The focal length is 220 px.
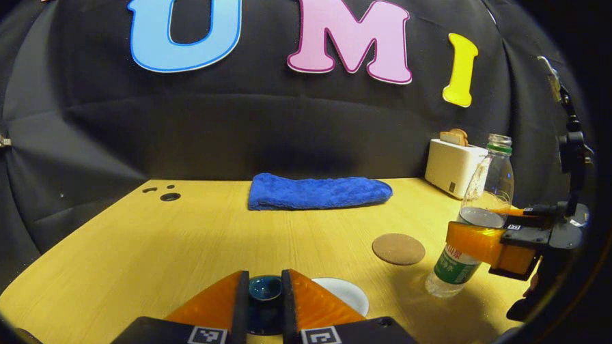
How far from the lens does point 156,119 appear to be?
449mm

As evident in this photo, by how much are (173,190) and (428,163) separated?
0.800 metres

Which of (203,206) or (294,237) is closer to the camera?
(294,237)

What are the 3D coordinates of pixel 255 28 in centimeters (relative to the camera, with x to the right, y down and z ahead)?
(-9.8, -39.0, 40.0)

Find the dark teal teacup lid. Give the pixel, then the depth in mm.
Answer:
(265, 289), 116 mm

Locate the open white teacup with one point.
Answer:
(343, 293)

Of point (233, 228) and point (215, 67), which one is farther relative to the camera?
point (215, 67)

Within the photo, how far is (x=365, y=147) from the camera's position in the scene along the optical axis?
0.595 meters

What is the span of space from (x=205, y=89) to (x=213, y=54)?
0.103m

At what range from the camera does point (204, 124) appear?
49.0 cm

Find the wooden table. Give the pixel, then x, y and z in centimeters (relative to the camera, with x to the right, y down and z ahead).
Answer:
(151, 251), at (-23.2, 14.4, 25.2)

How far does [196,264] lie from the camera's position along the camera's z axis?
0.817ft

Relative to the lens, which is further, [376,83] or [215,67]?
[376,83]

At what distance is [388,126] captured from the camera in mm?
577

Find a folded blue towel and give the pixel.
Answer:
(318, 191)

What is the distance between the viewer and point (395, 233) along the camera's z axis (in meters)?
0.366

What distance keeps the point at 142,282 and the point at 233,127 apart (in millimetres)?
439

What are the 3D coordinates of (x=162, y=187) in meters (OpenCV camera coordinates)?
(-0.414, 0.052, 0.528)

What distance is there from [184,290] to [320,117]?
50.2 centimetres

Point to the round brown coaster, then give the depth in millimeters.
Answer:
(399, 248), 312 millimeters

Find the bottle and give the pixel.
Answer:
(473,213)

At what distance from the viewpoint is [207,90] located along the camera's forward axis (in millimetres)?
447

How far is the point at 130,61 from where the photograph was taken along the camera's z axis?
1.122 ft
